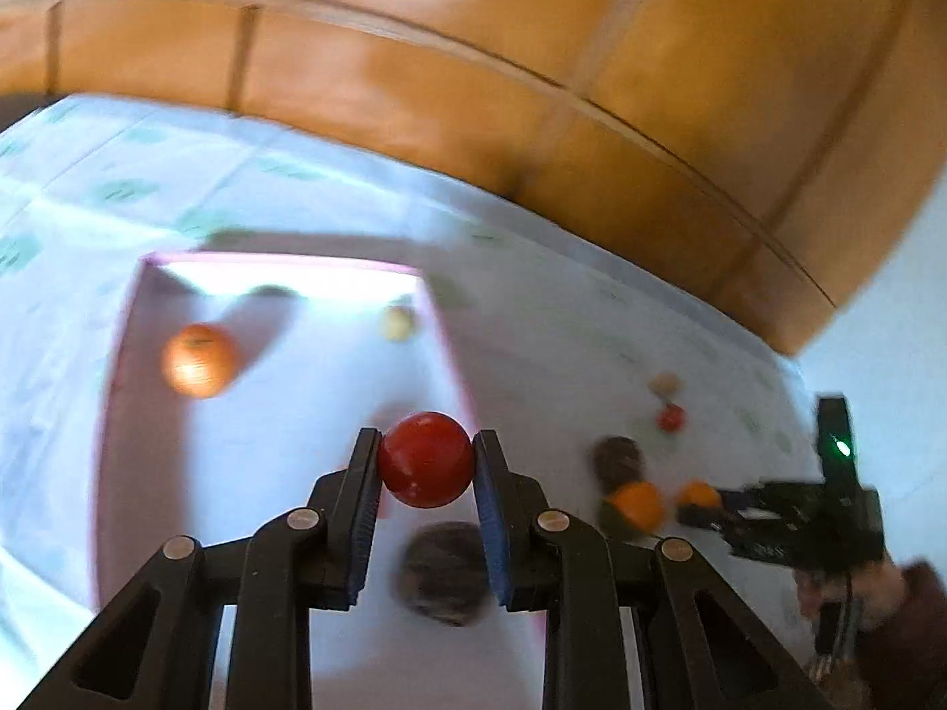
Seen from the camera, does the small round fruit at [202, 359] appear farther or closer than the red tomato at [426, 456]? Farther.
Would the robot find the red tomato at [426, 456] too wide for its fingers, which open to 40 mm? No.
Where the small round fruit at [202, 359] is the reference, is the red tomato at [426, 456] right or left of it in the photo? Right.
